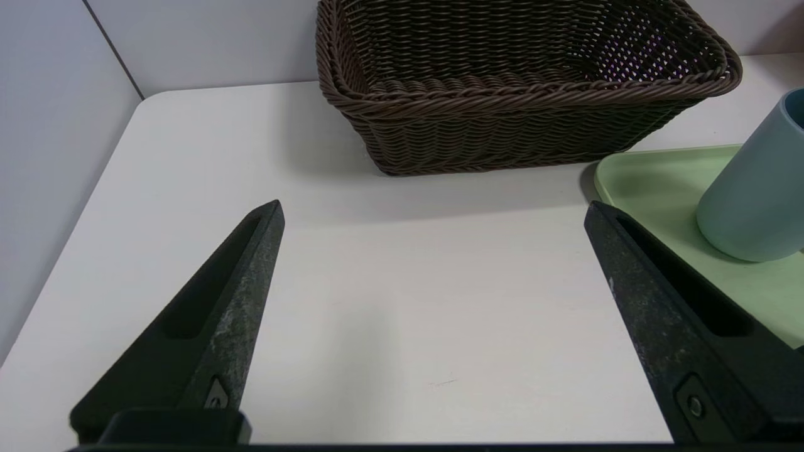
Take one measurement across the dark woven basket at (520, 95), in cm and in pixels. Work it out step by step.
True size ≈ 27.3 cm
Opposite edges: (320, 87), (735, 87)
Size in pixels = 735 − 320 = 415 px
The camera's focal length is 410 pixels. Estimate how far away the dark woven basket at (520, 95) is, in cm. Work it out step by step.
Distance = focal length × true size / size in pixels = 410 × 27.3 / 415 = 27.0 cm
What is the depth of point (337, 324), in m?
0.269
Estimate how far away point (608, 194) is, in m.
0.318
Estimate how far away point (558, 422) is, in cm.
23.0
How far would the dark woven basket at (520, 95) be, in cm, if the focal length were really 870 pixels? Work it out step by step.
Distance = focal length × true size / size in pixels = 870 × 27.3 / 415 = 57.2 cm
